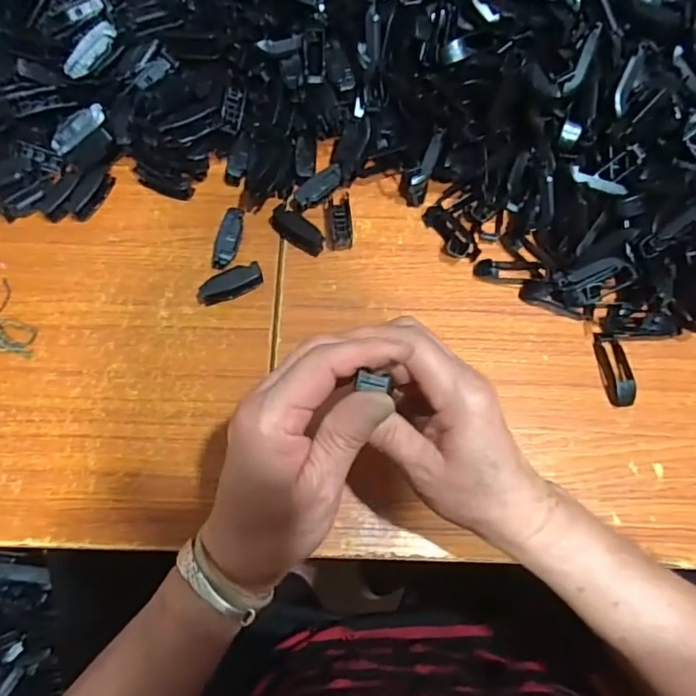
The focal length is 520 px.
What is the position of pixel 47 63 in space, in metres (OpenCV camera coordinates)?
(-0.242, -0.230, 0.408)

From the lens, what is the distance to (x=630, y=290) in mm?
407

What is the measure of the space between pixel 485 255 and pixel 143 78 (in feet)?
0.97

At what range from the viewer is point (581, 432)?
14.98 inches

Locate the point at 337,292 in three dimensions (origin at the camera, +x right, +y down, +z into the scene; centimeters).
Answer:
(-0.8, -4.4, 40.8)

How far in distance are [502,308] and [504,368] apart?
50 mm

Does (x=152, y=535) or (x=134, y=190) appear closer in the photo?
(x=152, y=535)

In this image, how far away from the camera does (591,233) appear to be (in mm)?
404

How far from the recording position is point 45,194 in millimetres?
409

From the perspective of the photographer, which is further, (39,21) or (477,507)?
(39,21)

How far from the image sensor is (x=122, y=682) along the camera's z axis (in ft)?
0.80

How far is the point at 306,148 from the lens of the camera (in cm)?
43.3

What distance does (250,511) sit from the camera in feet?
0.79

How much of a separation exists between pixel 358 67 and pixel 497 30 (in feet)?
0.35

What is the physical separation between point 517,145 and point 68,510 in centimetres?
42.9

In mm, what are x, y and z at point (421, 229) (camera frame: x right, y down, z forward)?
(61, -100, 433)

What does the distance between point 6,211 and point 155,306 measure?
149 mm

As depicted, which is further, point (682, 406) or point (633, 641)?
point (682, 406)

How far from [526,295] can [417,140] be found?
0.520 ft

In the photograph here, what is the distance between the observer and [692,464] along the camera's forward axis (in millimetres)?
374

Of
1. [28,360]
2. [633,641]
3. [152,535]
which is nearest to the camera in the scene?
[633,641]

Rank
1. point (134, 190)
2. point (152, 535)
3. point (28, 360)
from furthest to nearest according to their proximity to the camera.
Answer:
1. point (134, 190)
2. point (28, 360)
3. point (152, 535)

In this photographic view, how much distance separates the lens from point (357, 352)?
247mm
